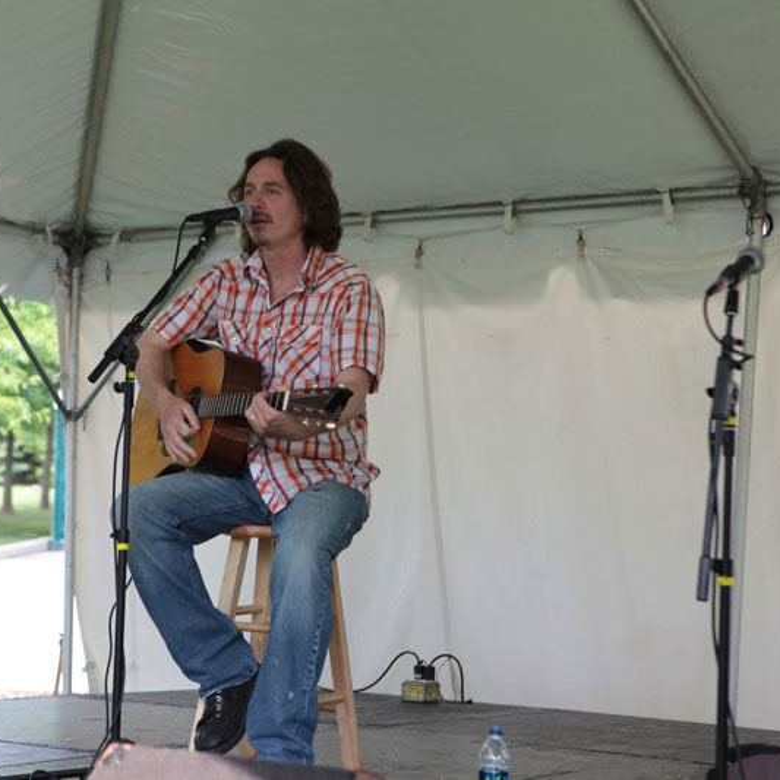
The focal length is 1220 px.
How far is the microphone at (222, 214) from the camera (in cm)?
312.3
